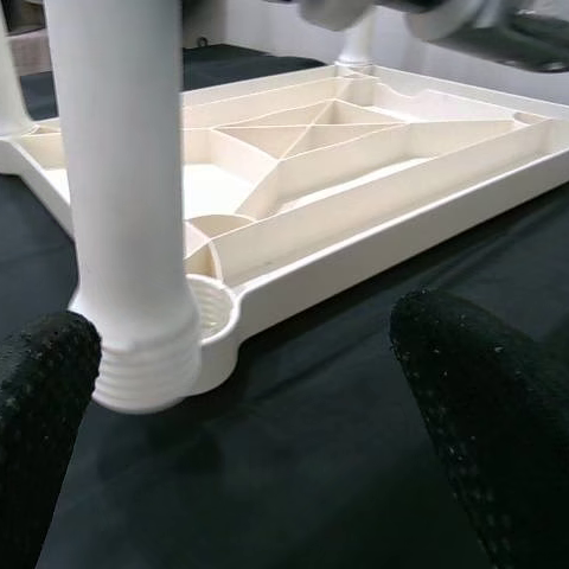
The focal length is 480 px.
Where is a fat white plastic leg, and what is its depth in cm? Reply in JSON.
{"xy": [114, 50], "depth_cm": 12.2}
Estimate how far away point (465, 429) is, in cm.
7.6
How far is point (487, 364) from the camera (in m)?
0.07
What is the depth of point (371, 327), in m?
0.26
